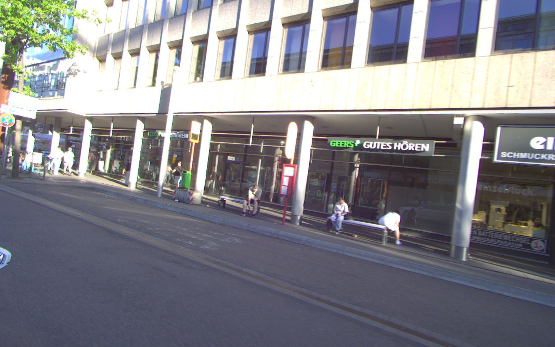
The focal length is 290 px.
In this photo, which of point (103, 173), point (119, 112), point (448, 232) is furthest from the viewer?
point (103, 173)

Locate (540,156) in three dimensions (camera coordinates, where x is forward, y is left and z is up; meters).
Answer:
(7.11, -6.52, 0.59)

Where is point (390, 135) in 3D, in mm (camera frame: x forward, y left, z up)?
(11785, -4599, 1807)

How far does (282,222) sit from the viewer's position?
10463 mm

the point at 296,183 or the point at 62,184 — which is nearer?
the point at 296,183

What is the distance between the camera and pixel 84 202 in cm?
989

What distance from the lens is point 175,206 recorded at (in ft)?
34.2

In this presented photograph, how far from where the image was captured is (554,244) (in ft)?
30.1

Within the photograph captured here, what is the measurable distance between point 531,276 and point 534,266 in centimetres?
197

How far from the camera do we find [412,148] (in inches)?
336

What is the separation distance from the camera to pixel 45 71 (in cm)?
1990

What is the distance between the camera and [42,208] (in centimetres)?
806

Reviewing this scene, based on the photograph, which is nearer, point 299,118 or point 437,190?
point 299,118

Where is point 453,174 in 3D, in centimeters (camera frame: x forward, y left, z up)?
(1262, -775, 30)

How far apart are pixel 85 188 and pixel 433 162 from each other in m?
15.1

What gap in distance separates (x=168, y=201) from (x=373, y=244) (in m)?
8.15

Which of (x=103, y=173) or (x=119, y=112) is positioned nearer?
(x=119, y=112)

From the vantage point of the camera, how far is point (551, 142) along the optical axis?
277 inches

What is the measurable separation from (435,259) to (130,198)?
11.1 m

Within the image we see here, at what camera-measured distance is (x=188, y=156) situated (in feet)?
61.0

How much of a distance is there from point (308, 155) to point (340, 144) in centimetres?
126

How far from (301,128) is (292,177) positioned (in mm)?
3781

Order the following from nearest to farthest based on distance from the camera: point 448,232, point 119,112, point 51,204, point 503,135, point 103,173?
point 503,135, point 51,204, point 448,232, point 119,112, point 103,173
